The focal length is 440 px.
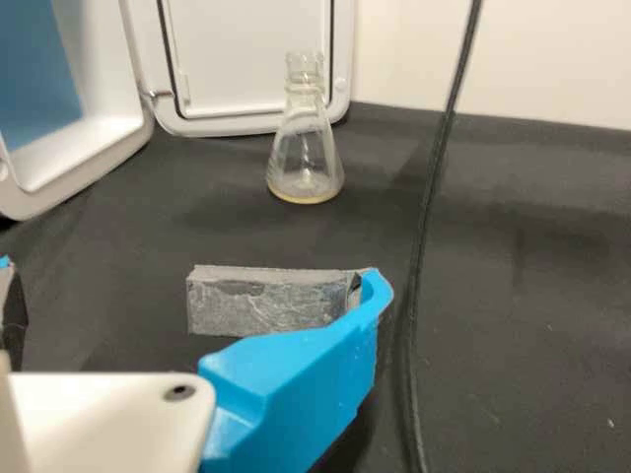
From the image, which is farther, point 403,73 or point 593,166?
point 403,73

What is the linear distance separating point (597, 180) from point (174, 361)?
0.460 m

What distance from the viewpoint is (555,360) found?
26.4 cm

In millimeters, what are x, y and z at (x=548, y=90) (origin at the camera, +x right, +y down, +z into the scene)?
(327, -206, 621)

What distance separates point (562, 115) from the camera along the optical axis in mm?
629

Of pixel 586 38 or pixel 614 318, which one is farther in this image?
pixel 586 38

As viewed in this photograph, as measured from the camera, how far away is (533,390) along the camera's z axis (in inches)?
9.68

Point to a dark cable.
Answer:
[428, 198]

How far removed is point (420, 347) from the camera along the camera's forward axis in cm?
27.4

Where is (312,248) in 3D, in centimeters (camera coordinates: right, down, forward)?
(-0.1, 0.9, 36.8)

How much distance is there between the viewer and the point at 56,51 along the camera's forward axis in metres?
0.516

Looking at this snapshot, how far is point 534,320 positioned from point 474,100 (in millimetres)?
461

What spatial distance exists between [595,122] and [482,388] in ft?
1.749

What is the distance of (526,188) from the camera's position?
1.511 feet

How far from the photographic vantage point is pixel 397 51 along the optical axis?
668mm

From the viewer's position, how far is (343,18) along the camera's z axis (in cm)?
57.0

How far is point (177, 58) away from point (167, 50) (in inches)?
0.57

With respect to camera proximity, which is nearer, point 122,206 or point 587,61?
point 122,206
